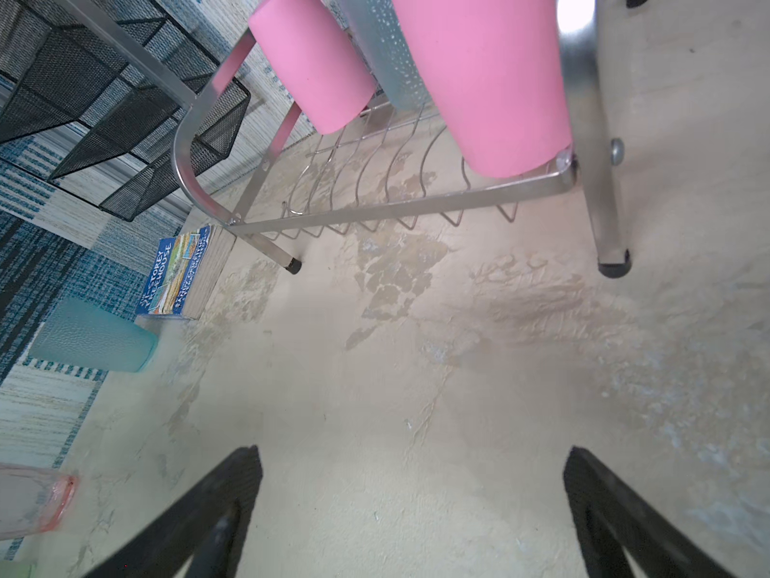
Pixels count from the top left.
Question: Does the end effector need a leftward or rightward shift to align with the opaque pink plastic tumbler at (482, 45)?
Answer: right

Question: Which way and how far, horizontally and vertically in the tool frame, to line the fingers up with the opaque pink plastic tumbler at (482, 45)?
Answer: right by 3.1 cm and up by 11.0 cm

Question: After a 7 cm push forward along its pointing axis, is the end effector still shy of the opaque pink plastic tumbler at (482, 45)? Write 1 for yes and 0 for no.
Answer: 1

